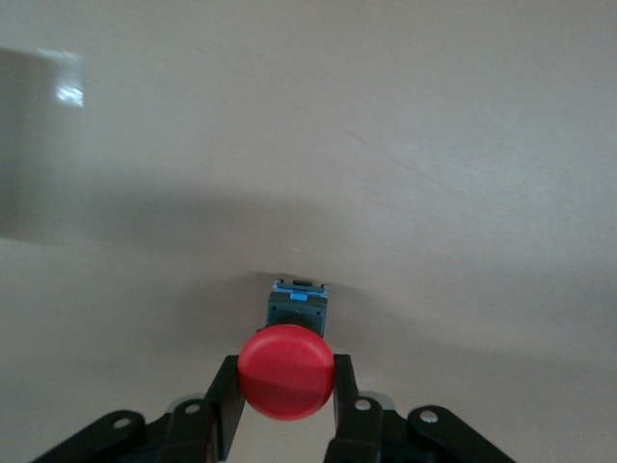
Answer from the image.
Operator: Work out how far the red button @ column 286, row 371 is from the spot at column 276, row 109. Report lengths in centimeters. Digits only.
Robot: 15
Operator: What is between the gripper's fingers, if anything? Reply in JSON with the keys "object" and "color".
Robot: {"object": "round, smooth object", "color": "red"}
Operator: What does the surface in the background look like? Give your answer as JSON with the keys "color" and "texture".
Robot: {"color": "light grayish beige", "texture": "mostly plain and smooth"}
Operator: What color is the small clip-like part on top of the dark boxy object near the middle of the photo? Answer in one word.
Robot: Blue
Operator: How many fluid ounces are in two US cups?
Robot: Two US cups hold 16 fluid ounces.
